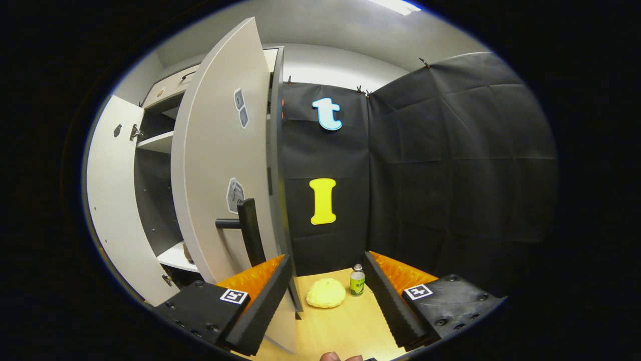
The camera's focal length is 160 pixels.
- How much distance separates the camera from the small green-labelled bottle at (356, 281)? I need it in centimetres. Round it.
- about 57 cm
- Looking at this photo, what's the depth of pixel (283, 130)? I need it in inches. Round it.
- about 38 in
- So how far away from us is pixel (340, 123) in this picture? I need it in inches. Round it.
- about 43 in
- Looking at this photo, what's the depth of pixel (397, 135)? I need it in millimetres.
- about 927 mm
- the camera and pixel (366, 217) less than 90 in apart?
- yes
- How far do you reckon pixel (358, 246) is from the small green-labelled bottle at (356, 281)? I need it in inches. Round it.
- about 25 in
